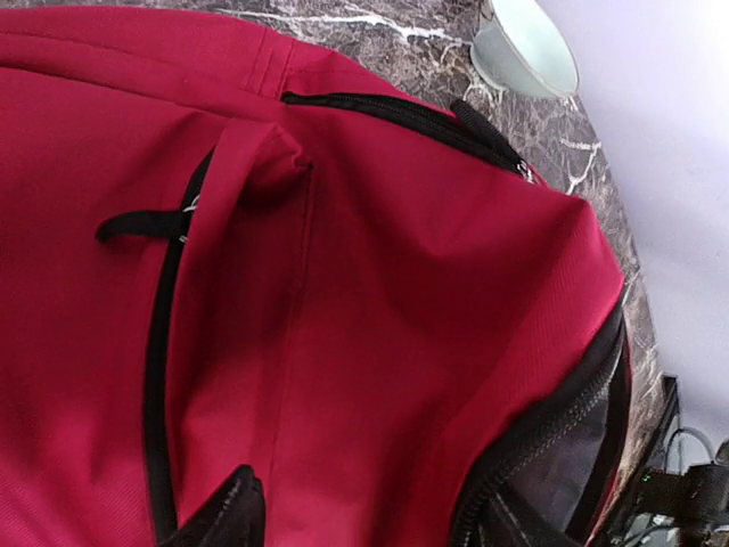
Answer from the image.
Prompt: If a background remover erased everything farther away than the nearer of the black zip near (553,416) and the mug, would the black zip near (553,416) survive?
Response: Yes.

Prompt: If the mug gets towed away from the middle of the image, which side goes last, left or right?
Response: Left.

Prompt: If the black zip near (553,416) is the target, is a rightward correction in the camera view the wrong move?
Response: No.

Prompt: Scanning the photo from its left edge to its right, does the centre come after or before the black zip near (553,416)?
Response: Before.

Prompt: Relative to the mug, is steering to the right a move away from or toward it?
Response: Toward.

